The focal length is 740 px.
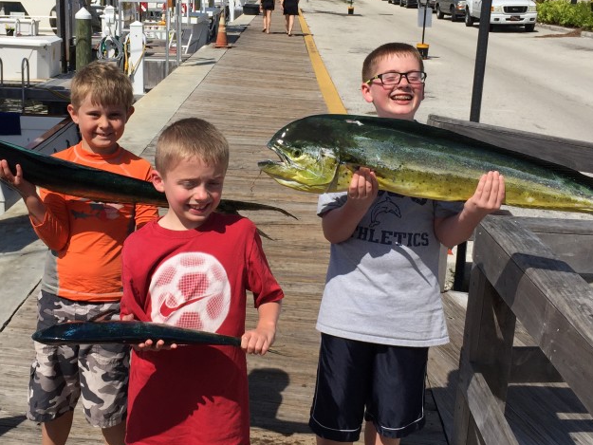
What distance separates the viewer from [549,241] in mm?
3334

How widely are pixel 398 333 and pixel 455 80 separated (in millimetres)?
15692

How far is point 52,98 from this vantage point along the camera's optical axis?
43.2 ft

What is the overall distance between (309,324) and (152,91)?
7801 mm

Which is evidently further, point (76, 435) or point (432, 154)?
point (76, 435)

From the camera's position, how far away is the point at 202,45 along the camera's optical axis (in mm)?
20284

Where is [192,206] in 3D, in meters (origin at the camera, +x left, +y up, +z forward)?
(0.30, 0.05, 2.14)

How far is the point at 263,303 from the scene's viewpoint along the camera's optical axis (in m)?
2.26

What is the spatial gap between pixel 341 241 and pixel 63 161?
957mm

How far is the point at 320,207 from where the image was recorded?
2.55 m

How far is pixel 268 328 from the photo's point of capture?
7.09ft

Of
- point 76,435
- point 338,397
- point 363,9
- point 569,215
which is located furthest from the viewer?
point 363,9

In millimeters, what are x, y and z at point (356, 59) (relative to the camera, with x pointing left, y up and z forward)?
(-1640, 4490, 20313)

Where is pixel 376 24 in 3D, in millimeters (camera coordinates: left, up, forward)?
(-3546, 8834, 32837)

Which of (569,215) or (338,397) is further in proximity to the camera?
(569,215)

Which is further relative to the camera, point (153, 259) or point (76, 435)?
point (76, 435)

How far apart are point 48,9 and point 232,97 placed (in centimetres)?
1141

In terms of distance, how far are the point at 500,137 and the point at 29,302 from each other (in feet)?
10.2

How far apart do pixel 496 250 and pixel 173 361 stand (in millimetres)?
1207

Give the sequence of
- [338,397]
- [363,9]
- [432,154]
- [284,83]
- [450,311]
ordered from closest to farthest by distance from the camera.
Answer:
[432,154], [338,397], [450,311], [284,83], [363,9]

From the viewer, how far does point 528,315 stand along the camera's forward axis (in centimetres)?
240

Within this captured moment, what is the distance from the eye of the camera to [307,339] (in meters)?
4.34

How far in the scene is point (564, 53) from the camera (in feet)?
78.4
